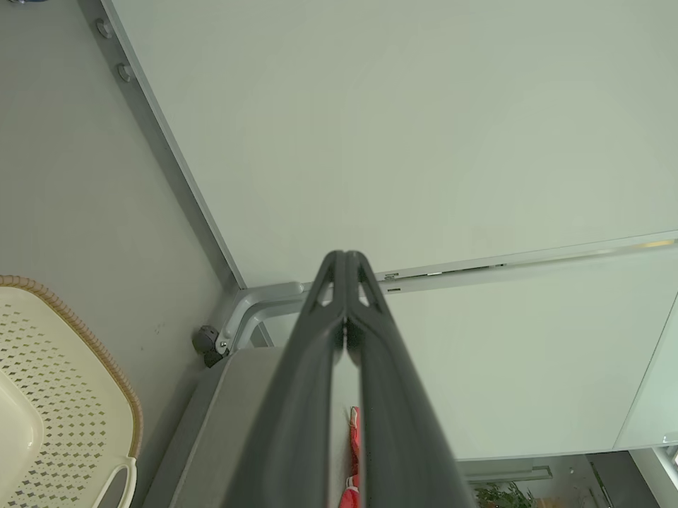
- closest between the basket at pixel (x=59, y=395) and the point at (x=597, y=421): The basket at pixel (x=59, y=395)
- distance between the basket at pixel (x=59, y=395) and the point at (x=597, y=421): 157.7 cm
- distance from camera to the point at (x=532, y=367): 108.4 cm
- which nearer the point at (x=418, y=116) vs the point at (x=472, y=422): The point at (x=418, y=116)
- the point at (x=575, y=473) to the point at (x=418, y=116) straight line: 554.8 cm
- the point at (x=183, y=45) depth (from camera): 62.2 cm
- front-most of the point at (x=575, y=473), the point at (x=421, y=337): The point at (x=421, y=337)
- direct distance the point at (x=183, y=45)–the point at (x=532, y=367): 125.3 cm
